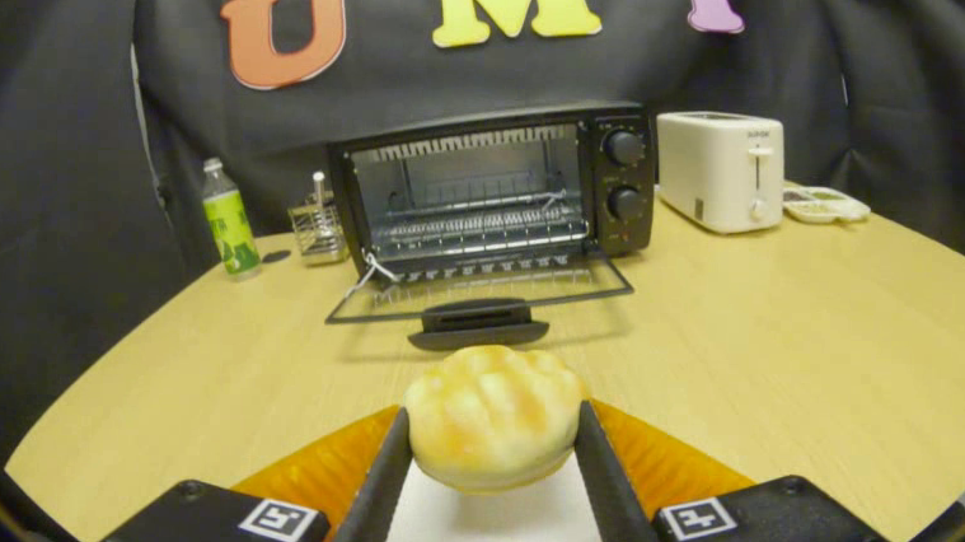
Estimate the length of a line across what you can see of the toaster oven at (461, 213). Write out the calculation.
Actual size ≈ 32.7 cm
Edge pixels: (343, 225), (653, 194)
Size in pixels = sqrt((653 - 343)^2 + (225 - 194)^2) = 312 px
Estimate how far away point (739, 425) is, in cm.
19.6
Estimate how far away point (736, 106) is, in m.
0.760
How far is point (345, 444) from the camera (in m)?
0.111
